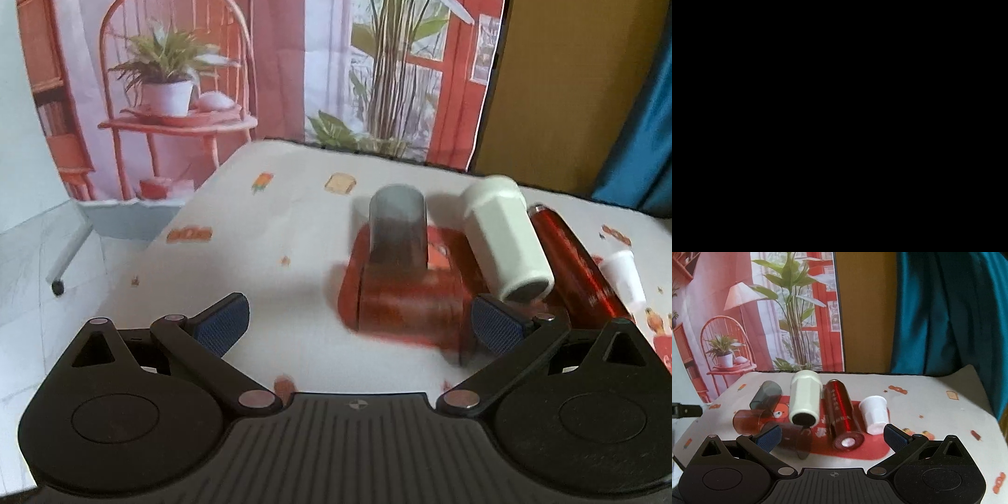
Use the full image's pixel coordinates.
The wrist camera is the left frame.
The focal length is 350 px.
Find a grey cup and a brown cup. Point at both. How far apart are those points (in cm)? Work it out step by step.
Grey cup: at (398, 231), depth ≈ 36.2 cm
Brown cup: at (403, 304), depth ≈ 28.9 cm
Gap in the image plane ≈ 5.8 cm
Depth gap = 36.2 - 28.9 = 7.3 cm
Total distance = √(gap in the image plane² + depth gap²) = √(5.8² + 7.3²) = 9.3 cm
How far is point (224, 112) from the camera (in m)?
0.727
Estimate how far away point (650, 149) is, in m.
0.437
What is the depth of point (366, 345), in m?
0.312
